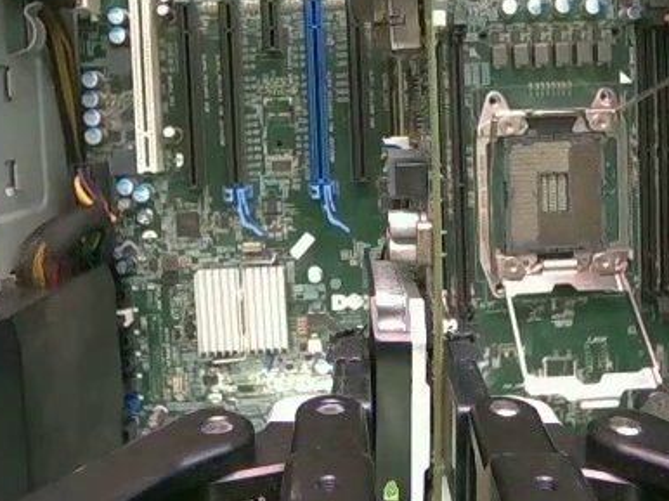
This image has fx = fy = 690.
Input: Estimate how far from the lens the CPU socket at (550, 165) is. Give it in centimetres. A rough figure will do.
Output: 34 cm
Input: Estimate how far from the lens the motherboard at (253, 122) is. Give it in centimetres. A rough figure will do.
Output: 33 cm
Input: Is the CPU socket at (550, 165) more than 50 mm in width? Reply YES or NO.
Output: YES
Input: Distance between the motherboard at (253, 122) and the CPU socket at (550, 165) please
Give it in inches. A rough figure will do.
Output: 6 in
